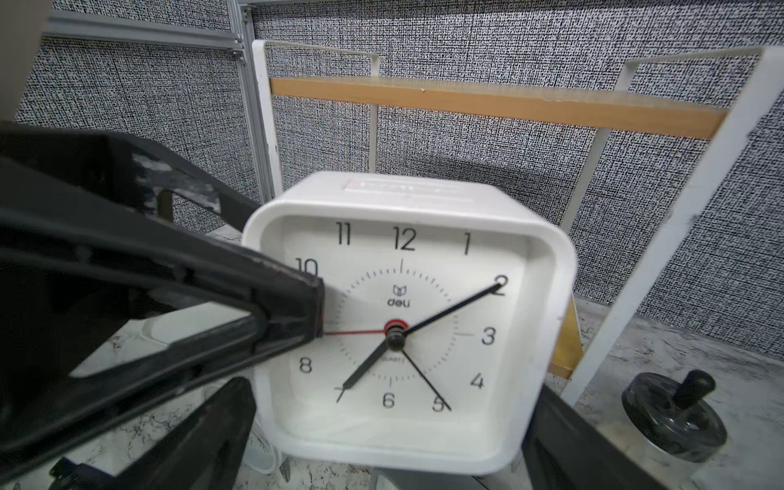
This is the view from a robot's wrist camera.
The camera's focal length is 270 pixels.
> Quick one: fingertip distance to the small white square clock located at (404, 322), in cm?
3.0 cm
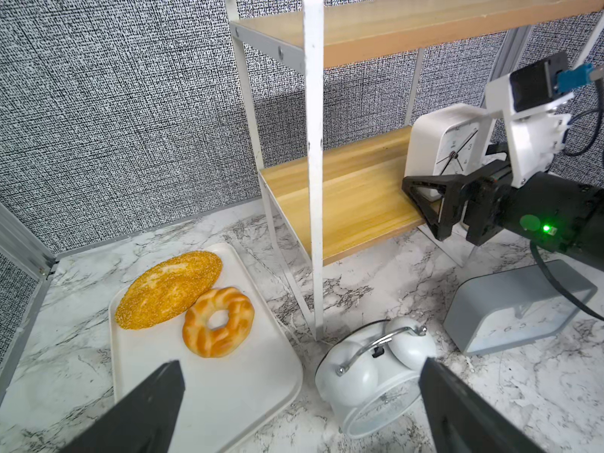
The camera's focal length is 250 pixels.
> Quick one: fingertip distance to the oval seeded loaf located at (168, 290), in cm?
34.5 cm
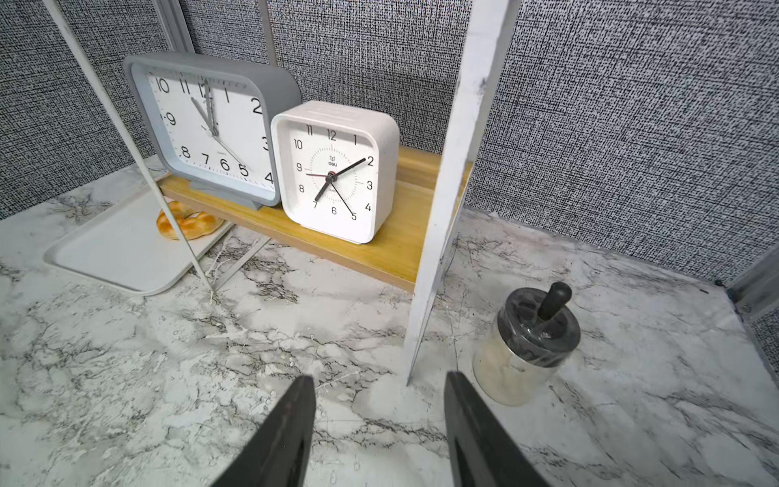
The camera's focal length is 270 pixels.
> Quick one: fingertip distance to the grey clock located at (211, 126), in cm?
24.1 cm
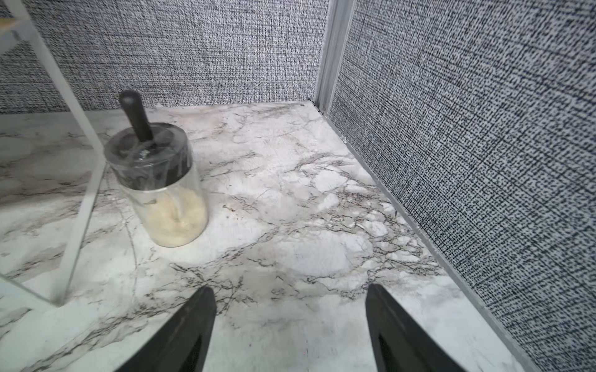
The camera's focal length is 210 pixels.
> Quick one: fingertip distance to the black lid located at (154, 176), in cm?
14.2 cm
